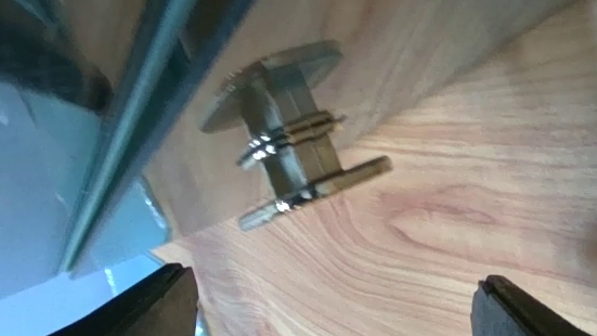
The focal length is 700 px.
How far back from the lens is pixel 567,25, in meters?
0.129 meters.

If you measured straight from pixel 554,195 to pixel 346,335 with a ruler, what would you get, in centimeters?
13.8 centimeters.

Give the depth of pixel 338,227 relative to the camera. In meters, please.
0.241 meters.

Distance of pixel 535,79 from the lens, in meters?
0.140 meters.

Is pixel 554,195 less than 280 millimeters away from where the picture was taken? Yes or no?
Yes.

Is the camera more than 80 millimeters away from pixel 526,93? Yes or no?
Yes.

